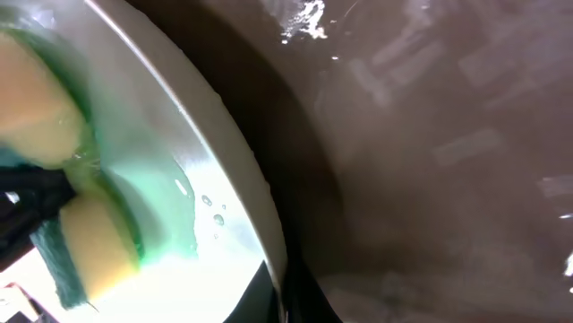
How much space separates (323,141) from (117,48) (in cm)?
7.1

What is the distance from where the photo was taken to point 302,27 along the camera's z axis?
2.42 inches

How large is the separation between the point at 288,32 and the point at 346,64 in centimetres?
1.5

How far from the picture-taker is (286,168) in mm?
80

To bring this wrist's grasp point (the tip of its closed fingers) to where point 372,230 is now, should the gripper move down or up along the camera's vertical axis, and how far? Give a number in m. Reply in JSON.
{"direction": "up", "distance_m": 0.017}

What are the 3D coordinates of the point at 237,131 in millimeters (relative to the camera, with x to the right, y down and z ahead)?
(-12, -8, 77)

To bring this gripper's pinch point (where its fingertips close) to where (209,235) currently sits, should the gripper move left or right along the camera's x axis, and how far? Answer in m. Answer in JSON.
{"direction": "left", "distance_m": 0.029}

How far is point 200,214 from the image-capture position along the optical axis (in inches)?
4.37

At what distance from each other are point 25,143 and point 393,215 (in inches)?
5.83

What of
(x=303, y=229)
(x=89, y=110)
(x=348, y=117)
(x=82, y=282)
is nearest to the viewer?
(x=348, y=117)

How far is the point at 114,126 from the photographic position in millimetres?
115

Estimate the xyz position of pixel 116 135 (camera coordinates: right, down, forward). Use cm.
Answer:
(-6.7, -1.0, 11.7)

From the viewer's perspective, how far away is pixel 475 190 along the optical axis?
0.06 m

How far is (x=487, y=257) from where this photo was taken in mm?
62

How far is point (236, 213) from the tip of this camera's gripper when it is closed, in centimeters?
2.3

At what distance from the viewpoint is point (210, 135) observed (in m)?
0.07

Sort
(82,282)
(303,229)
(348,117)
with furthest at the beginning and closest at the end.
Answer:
(82,282) > (303,229) > (348,117)

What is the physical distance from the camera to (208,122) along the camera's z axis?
0.229 ft

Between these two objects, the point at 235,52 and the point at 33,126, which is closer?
the point at 235,52

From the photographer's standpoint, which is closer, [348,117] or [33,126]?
[348,117]

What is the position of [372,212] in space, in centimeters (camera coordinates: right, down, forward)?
(2.2, 1.3, 7.2)

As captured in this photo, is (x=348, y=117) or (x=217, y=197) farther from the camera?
(x=217, y=197)

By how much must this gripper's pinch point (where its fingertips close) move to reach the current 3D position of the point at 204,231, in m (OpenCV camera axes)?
(-0.031, -0.007, 0.020)

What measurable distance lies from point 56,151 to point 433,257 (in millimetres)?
151

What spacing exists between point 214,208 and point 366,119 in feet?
0.21

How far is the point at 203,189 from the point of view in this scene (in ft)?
0.33

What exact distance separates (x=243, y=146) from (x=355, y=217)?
0.114 feet
